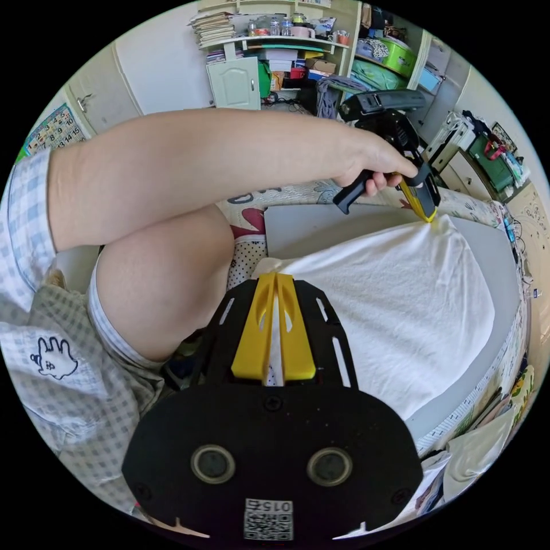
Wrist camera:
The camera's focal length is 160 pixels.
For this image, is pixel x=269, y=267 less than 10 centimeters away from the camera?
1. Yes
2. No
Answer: 2. No
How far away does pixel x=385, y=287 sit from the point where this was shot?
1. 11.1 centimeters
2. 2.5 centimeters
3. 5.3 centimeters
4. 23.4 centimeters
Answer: 4. 23.4 centimeters
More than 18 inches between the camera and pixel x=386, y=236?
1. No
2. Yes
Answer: 1. No
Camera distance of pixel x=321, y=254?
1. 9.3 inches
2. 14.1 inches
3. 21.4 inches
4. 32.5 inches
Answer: 1. 9.3 inches
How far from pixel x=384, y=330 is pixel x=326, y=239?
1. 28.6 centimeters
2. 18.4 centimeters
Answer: 2. 18.4 centimeters
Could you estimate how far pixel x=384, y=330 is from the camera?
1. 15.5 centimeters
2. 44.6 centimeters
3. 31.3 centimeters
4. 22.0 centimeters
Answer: 4. 22.0 centimeters
